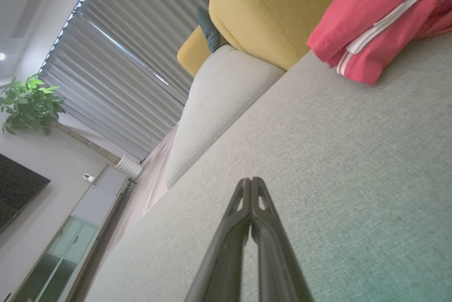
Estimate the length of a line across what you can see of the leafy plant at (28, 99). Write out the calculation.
Actual size ≈ 68.0 cm
Edge pixels: (24, 81), (37, 131)
Size in the image = √((37 − 24)² + (131 − 81)²) = 52 px
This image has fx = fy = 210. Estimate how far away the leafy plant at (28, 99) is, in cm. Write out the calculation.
Distance = focal length × actual size ÷ size in the image = 210 × 68.0 ÷ 52 = 274.6 cm
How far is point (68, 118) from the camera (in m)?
3.41
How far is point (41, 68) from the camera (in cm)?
311.6
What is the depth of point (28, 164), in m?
2.37
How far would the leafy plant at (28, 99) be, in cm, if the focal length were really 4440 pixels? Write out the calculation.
Distance = focal length × actual size ÷ size in the image = 4440 × 68.0 ÷ 52 = 5806.2 cm
